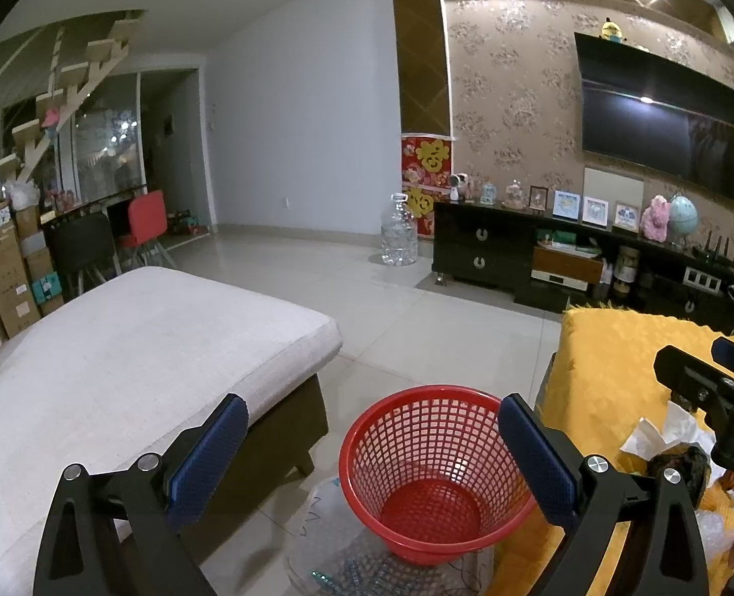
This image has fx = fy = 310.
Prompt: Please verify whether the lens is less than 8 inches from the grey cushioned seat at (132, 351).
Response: No

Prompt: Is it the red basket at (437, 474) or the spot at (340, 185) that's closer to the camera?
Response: I'd say the red basket at (437, 474).

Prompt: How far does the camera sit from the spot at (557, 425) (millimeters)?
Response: Estimated at 337 millimeters.

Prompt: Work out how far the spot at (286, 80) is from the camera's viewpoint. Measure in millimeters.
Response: Approximately 2105 millimeters.

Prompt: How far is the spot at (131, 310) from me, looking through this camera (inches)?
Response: The spot at (131, 310) sits about 21.1 inches away.

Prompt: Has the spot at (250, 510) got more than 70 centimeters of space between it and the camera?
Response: No

